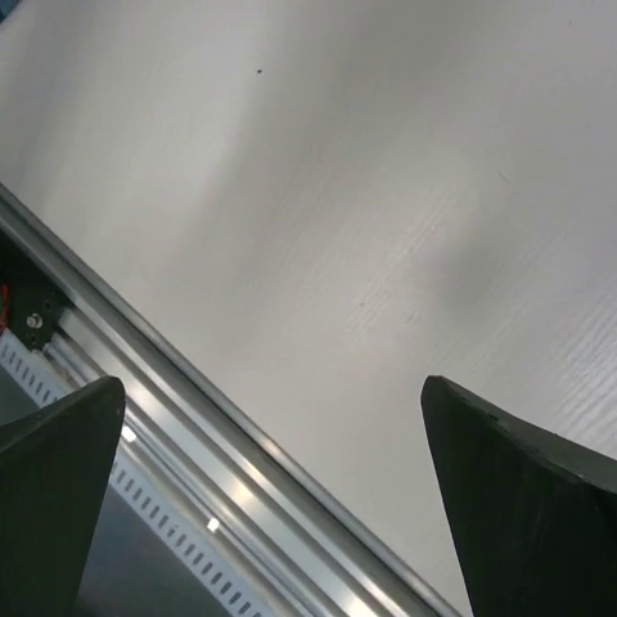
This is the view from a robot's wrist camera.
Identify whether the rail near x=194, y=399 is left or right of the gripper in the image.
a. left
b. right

a

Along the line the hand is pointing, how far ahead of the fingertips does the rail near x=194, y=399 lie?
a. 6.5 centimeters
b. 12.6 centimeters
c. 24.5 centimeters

b

